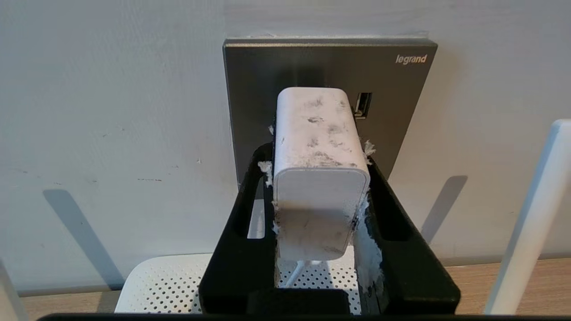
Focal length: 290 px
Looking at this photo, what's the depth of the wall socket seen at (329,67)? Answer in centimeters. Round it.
11cm

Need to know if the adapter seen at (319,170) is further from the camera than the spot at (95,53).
no

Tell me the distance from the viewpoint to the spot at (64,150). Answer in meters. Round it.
0.14m

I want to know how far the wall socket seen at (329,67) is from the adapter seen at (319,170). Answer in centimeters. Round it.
5cm

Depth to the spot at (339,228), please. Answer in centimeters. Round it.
10cm

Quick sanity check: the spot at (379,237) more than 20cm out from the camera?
no

